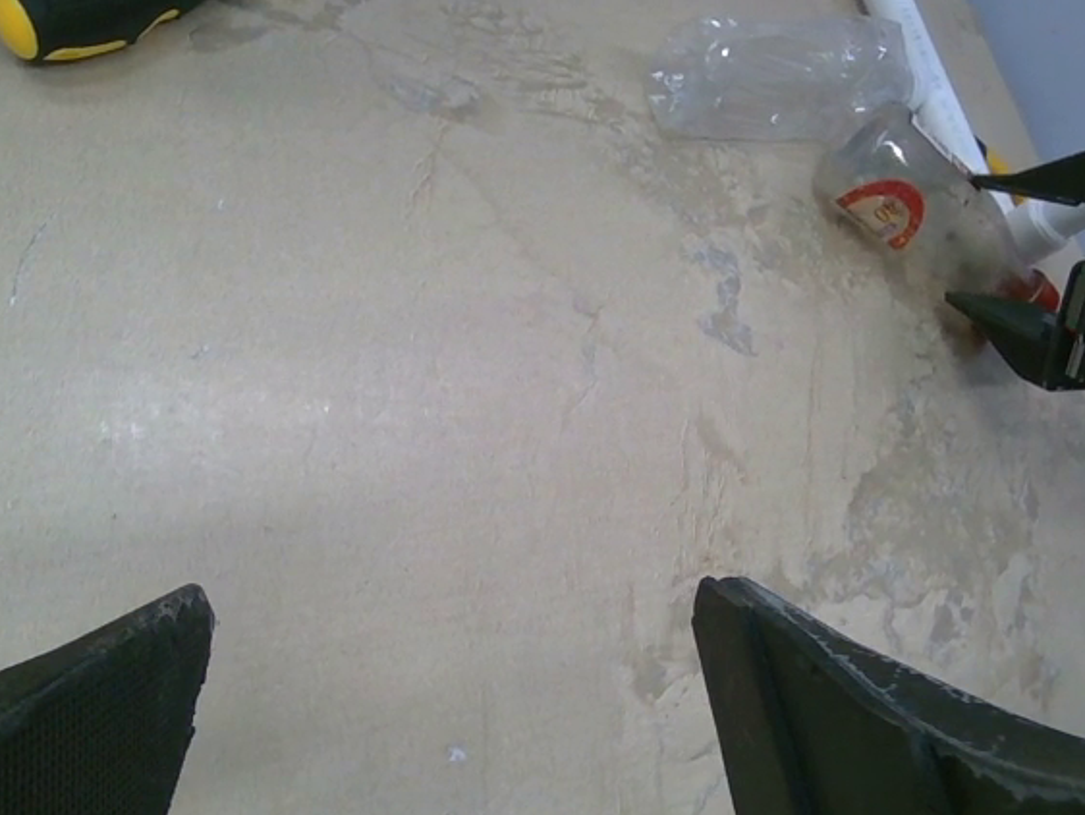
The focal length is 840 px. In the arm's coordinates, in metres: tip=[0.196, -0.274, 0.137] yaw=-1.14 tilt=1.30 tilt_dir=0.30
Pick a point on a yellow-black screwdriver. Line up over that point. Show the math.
Yellow-black screwdriver: pixel (51, 28)
Going straight down, the gripper lands at: (301, 692)
Error right in the picture: about -0.109 m
Error up in the picture: about 0.191 m
Picture right, in the arm's axes = (cos(yaw), sin(yaw)) = (cos(-1.14), sin(-1.14)) = (0.418, -0.909)
Picture up, in the arm's axes = (-sin(yaw), cos(yaw)) = (0.909, 0.418)
Move = error right * picture right + error up * picture up = -0.109 * (0.418, -0.909) + 0.191 * (0.909, 0.418) = (0.128, 0.179) m
Target = tip + move = (0.196, -0.274) + (0.128, 0.179) = (0.324, -0.095) m
Distance to move = sqrt(0.128^2 + 0.179^2) = 0.220 m
Lined up to begin with (within 0.02 m)? 0.220 >= 0.02, so no
